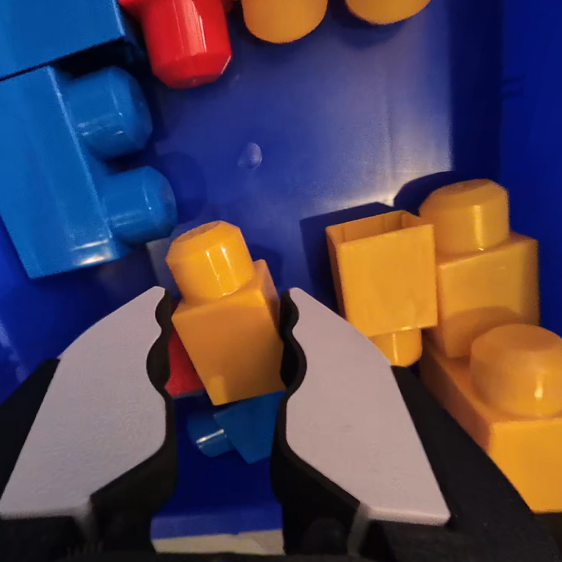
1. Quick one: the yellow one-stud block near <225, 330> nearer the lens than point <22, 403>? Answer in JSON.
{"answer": false}
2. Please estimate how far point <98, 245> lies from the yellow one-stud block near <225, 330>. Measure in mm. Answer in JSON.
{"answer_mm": 57}
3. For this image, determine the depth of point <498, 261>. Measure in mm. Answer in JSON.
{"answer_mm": 141}
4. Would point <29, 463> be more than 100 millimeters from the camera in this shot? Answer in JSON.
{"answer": false}
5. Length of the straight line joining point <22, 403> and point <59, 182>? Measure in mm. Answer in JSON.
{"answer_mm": 84}
